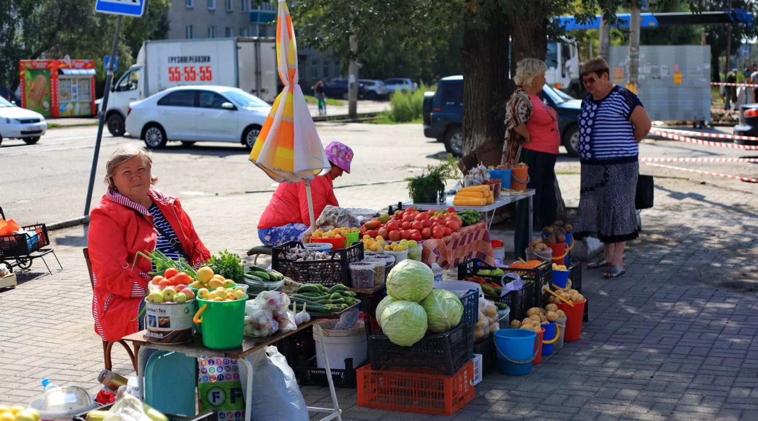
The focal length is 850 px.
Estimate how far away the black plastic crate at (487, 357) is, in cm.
560.5
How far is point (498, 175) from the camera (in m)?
8.117
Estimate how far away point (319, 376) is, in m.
5.434
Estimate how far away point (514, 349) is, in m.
5.527
